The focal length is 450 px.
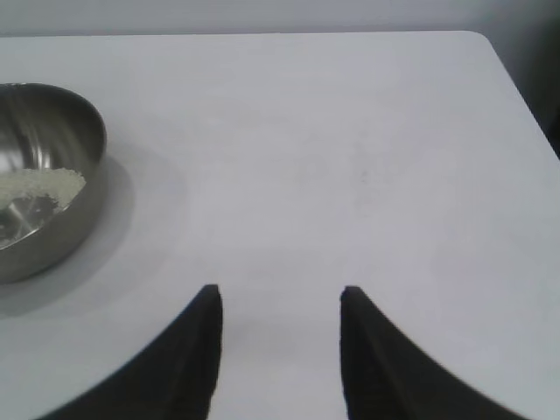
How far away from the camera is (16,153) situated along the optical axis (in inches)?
17.79

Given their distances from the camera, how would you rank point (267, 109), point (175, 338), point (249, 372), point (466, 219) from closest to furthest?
point (175, 338) → point (249, 372) → point (466, 219) → point (267, 109)

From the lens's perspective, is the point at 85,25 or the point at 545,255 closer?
the point at 545,255

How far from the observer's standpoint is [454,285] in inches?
14.41

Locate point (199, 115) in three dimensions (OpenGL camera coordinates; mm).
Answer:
(-98, 99, -528)

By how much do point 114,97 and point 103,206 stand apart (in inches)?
7.23

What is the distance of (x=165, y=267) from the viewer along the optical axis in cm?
38.6

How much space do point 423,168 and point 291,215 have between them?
5.78 inches

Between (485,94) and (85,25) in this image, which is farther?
(85,25)

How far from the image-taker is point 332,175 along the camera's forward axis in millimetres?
455

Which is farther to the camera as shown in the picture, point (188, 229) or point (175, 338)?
point (188, 229)

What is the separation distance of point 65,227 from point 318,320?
8.16 inches

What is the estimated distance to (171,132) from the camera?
50.8cm

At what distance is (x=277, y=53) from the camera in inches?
24.19

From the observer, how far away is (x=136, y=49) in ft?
2.08

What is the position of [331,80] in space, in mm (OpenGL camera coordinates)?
(61, 151, -567)

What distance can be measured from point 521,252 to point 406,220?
0.10 m

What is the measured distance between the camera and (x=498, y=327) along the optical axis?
34.2 cm

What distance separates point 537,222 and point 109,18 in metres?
0.65

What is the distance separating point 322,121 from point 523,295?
0.27m

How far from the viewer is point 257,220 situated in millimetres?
417

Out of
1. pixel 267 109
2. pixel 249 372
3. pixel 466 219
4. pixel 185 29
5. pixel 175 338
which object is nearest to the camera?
pixel 175 338

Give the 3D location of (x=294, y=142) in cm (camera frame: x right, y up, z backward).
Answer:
(1.3, 6.4, -49.1)
